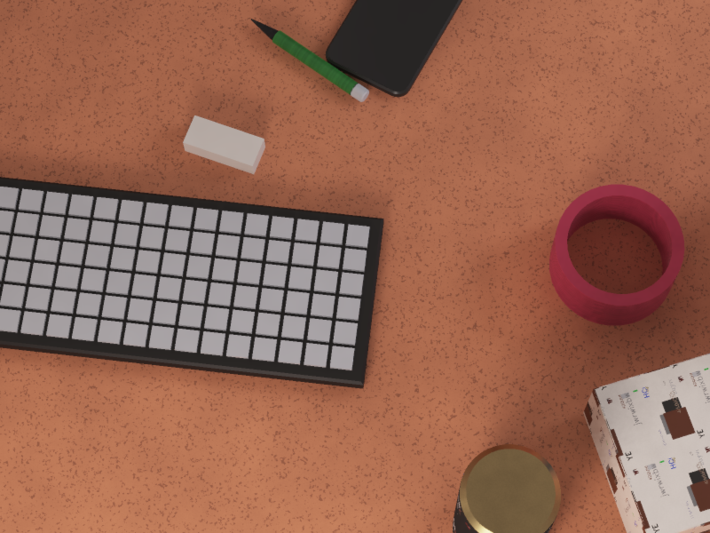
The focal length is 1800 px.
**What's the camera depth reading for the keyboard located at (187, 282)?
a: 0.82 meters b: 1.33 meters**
b

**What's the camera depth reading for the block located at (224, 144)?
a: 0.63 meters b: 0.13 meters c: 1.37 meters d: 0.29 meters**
c

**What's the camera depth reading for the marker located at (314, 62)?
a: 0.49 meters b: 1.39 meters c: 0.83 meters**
b

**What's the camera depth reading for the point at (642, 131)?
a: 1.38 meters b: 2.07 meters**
a

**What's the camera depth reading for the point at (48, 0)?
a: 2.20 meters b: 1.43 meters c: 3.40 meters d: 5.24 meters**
b

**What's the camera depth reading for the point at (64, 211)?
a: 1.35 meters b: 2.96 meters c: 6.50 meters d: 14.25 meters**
a

